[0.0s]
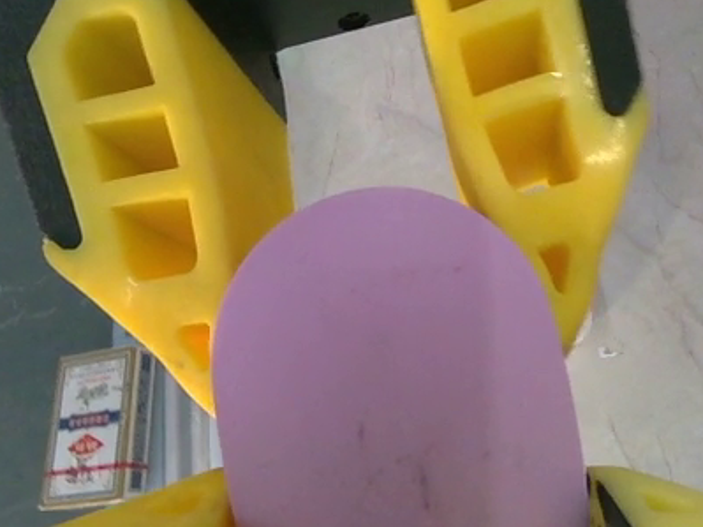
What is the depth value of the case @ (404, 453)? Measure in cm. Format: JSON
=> {"estimate_cm": 7.6}
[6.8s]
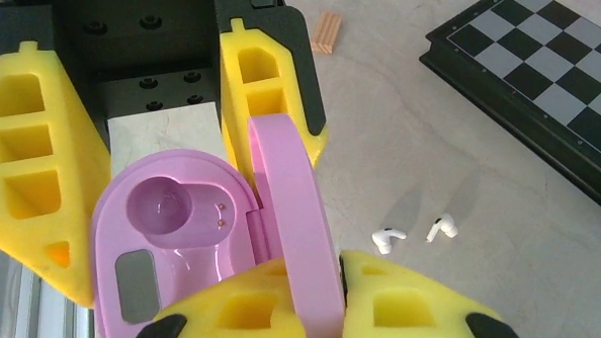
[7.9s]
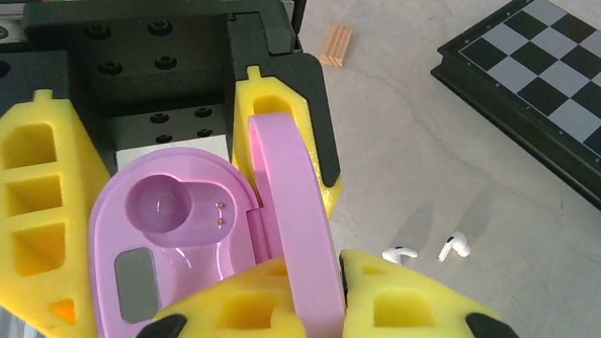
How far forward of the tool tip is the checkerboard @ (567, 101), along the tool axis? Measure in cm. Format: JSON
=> {"estimate_cm": 32.0}
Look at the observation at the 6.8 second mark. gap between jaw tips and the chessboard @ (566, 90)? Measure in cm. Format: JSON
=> {"estimate_cm": 43.1}
